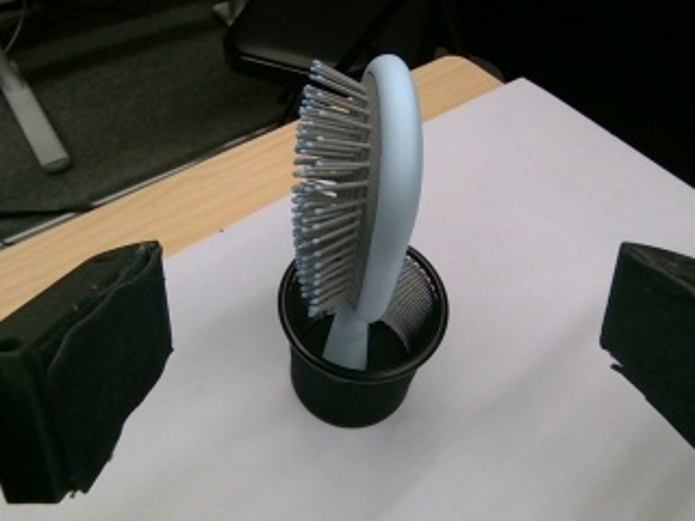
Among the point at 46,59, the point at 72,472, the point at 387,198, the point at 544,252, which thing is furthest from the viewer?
the point at 46,59

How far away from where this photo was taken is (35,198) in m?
1.196

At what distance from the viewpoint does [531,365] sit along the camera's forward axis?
0.339m

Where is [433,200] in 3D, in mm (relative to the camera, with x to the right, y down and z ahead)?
(77, -54, 423)

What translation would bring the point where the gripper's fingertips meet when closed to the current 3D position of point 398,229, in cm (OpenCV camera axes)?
(0.5, -1.2, 4.0)

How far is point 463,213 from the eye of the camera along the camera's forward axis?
41.6 centimetres

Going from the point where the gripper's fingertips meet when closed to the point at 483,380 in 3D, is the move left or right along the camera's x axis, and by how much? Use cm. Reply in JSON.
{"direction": "right", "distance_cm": 8.4}

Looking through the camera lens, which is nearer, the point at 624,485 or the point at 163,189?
the point at 624,485

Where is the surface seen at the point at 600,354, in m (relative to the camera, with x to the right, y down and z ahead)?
(0.189, 0.071, 0.347)

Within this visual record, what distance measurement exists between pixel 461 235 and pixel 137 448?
11.32 inches

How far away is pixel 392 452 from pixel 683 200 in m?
0.376

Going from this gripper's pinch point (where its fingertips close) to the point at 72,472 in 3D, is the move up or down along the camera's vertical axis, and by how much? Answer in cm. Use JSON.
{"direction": "down", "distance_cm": 2.8}

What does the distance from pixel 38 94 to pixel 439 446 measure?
1596mm

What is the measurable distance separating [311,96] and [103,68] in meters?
1.628

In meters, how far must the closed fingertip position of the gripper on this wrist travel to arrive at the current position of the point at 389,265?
0.056

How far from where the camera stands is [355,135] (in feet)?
0.500

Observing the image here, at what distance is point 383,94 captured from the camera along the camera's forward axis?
143 mm

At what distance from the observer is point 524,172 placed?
451mm

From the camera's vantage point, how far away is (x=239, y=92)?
58.28 inches

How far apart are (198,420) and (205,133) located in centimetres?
120.6

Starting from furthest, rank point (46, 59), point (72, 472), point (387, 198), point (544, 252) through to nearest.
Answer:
1. point (46, 59)
2. point (544, 252)
3. point (387, 198)
4. point (72, 472)

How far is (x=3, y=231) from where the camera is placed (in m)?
1.141

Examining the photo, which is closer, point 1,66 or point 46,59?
point 1,66

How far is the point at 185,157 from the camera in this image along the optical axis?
131.0cm

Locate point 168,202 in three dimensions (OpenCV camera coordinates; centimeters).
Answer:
(-16.2, -5.2, 42.9)

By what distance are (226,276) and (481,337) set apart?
19.8 centimetres

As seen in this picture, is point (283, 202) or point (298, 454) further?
point (283, 202)
